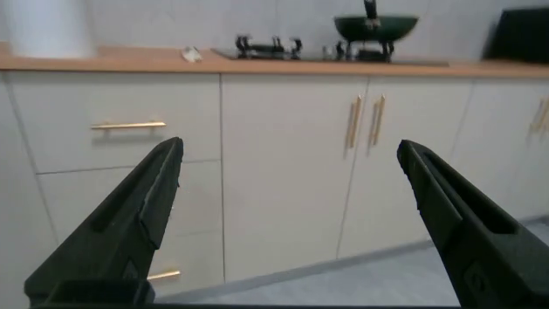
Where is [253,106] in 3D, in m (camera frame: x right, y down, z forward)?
(-0.057, -0.129, 0.757)

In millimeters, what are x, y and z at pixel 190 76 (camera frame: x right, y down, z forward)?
(-197, -184, 664)

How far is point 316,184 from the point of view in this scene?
37.85 inches

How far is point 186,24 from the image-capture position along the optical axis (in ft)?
3.773

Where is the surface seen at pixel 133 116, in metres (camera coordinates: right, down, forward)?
(-0.330, -0.089, 0.657)

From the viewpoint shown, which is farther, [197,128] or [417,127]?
[417,127]

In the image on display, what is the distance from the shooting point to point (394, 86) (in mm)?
896

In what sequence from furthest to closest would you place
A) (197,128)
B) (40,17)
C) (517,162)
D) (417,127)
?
(517,162)
(417,127)
(197,128)
(40,17)

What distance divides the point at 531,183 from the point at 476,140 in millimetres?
648

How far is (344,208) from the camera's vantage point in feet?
3.484

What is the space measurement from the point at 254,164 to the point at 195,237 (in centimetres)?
29.0

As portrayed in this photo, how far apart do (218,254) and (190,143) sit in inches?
16.04

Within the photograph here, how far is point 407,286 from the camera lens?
116.8 centimetres

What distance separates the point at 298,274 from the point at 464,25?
4.766 feet

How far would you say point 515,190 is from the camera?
1456mm

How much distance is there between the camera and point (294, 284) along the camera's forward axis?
3.646ft

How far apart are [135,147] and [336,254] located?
0.873 m

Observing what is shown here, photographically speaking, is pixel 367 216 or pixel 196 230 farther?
pixel 367 216

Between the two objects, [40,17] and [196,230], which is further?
[196,230]

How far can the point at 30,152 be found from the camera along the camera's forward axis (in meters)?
0.611

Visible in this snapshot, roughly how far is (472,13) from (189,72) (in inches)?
59.05

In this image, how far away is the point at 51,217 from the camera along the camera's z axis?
2.238 ft

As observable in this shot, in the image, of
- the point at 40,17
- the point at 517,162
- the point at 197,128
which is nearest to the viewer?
the point at 40,17
